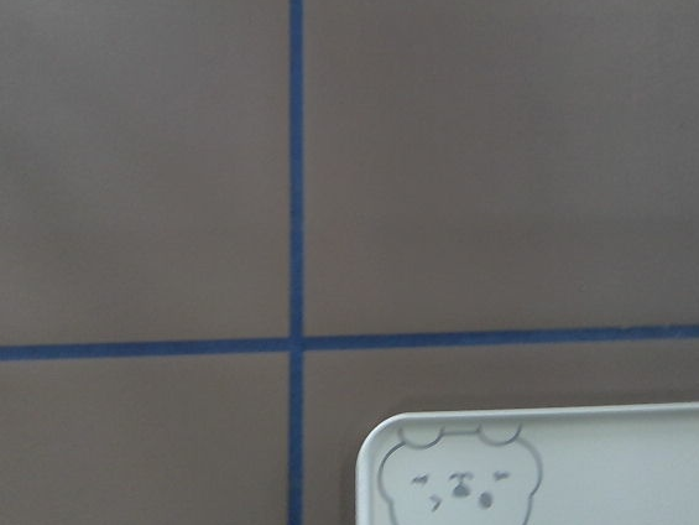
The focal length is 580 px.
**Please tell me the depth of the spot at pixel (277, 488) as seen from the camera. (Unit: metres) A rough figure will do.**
0.39 m

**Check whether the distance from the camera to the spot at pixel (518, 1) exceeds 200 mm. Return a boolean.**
True

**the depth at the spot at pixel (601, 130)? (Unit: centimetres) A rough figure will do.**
43 cm

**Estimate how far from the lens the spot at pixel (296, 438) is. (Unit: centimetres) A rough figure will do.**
39 cm

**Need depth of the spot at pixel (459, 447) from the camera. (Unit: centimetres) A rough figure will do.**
39 cm

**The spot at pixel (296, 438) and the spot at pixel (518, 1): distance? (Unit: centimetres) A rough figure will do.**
37 cm

